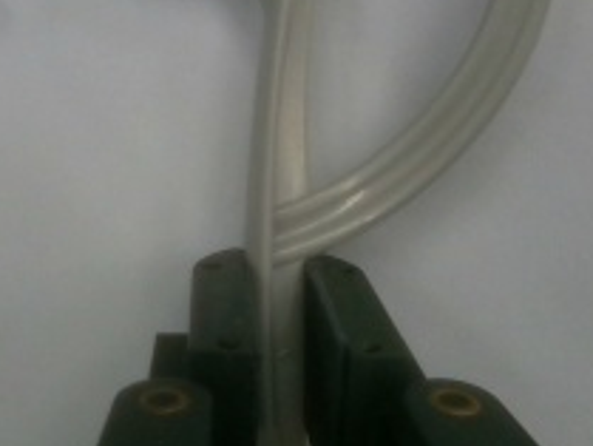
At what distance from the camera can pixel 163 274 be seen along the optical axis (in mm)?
113

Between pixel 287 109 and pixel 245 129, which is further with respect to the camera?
pixel 245 129

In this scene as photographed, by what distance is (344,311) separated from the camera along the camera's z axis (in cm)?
7.7

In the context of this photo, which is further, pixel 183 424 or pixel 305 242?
pixel 305 242

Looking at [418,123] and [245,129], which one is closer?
[418,123]

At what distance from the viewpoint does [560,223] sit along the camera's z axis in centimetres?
12.1

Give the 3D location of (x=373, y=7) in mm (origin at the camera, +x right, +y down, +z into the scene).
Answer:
(14, -42, 126)

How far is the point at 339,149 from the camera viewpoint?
0.115 m

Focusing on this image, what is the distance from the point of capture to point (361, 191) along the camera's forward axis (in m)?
0.091

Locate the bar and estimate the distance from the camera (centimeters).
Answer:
[276,132], 9.7 centimeters

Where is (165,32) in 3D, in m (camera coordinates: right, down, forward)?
(-0.026, -0.037, 0.121)

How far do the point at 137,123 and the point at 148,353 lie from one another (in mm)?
44

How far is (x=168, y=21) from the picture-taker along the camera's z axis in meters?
0.122

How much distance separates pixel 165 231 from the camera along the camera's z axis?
0.114 metres

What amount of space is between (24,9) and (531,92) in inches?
3.96

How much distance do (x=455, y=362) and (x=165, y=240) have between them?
0.188 feet

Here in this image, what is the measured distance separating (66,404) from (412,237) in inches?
2.79

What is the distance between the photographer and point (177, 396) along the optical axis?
0.210 feet
